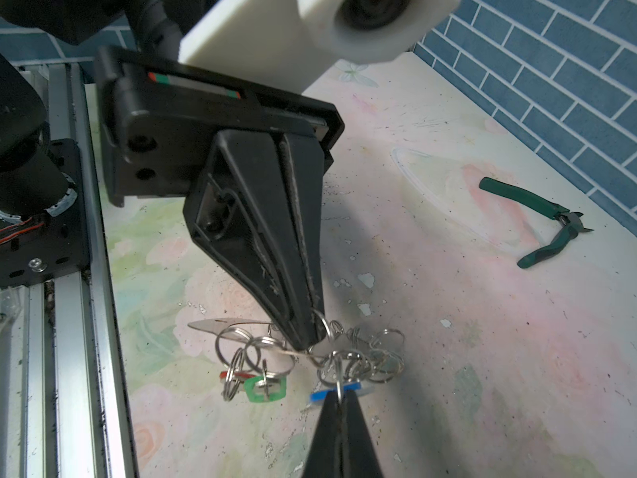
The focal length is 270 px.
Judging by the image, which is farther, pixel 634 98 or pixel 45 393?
pixel 634 98

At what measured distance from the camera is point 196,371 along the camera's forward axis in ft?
0.824

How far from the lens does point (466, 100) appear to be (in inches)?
23.33

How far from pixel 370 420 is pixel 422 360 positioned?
0.078 meters

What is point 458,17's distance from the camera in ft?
2.010

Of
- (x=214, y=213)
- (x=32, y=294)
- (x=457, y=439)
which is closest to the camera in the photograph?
(x=214, y=213)

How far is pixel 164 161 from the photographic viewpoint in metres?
0.101

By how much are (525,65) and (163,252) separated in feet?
2.303

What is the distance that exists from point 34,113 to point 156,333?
21.4 centimetres

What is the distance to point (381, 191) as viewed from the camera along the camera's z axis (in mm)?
405

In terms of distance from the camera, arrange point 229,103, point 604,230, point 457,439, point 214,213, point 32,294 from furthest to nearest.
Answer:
point 604,230 → point 32,294 → point 457,439 → point 214,213 → point 229,103

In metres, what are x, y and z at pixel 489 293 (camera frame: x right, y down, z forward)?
(0.216, 0.065, 0.322)

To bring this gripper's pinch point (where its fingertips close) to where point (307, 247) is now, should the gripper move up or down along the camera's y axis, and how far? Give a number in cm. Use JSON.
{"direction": "up", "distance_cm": 5.0}

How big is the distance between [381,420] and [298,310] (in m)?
0.198

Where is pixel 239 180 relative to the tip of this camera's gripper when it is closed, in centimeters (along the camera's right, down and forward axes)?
(-3.3, -7.3, 0.7)

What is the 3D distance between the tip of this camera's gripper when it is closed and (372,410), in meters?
0.183

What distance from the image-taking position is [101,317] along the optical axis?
0.892ft

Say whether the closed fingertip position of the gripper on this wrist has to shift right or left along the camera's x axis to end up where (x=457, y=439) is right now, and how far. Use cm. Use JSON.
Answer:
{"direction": "right", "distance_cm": 12.3}

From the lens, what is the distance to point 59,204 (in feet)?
1.039

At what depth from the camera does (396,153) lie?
1.511 feet

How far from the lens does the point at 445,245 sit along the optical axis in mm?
359

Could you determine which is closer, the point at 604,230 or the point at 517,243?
the point at 517,243

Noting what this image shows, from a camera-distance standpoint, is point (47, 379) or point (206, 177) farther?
point (47, 379)

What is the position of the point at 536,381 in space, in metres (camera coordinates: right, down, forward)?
(0.235, 0.143, 0.267)

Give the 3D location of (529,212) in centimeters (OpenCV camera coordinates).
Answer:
(34.0, -3.9, 41.1)

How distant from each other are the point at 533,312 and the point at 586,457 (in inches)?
5.45

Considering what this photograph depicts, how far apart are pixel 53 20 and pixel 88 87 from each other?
43.3 centimetres
